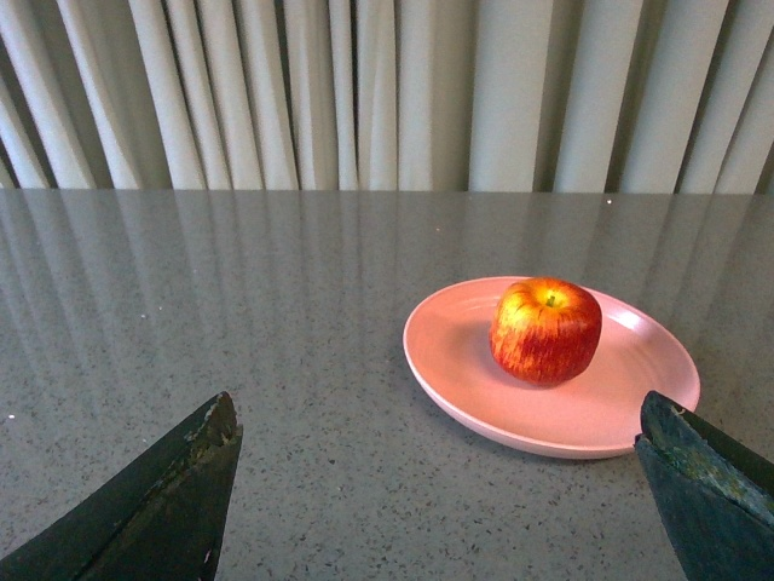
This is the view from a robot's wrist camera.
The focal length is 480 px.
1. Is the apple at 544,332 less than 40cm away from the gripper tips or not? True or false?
True.
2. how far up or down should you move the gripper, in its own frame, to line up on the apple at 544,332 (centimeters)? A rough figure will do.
10cm down.
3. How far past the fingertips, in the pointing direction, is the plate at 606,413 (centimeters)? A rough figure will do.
15cm.
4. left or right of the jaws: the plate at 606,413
Right.
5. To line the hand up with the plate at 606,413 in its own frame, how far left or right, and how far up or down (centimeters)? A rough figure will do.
13cm to the right, 15cm down.
